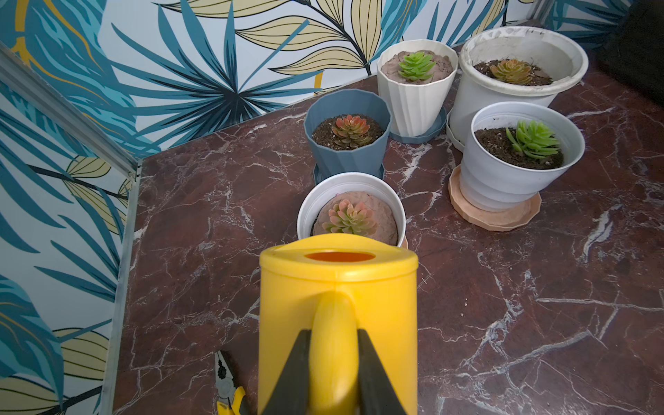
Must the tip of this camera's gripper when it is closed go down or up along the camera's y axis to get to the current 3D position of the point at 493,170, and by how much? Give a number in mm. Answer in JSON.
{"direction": "up", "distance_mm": 94}

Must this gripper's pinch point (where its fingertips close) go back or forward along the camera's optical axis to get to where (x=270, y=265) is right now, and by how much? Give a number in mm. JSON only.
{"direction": "forward", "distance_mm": 20}

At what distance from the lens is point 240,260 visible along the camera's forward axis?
40.0 cm

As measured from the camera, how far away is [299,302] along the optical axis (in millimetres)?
104

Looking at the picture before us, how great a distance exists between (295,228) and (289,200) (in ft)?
0.196

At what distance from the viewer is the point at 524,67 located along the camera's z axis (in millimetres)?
379

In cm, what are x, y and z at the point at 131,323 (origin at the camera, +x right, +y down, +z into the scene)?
(-31.7, 17.4, 36.8)

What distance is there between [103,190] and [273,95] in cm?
42.9

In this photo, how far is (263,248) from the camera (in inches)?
15.97

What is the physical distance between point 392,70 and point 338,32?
0.207 metres

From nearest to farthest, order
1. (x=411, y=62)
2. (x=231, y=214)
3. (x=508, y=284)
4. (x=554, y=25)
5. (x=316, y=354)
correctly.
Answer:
(x=316, y=354) < (x=508, y=284) < (x=411, y=62) < (x=231, y=214) < (x=554, y=25)

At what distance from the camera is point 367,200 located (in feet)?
1.007

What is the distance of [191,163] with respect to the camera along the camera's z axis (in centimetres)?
53.3

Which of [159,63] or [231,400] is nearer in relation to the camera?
[231,400]

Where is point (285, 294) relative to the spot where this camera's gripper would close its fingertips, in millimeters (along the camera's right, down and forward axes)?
(-22, -12, 12)

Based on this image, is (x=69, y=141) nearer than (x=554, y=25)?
Yes

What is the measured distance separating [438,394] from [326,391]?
11.94 inches

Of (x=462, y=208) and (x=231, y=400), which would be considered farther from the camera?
(x=462, y=208)

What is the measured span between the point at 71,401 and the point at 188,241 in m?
0.245

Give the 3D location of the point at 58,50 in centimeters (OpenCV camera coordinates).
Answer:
(-47.4, -25.4, 40.3)

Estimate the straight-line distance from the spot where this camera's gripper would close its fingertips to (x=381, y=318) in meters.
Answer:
0.026

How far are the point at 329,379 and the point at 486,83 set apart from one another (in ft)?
1.352

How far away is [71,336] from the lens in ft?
1.160

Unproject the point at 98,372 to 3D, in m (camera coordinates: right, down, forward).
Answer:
(-0.375, 0.251, 0.373)

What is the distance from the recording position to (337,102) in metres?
0.405

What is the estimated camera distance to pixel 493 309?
12.57 inches

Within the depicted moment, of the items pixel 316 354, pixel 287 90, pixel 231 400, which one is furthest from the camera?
pixel 287 90
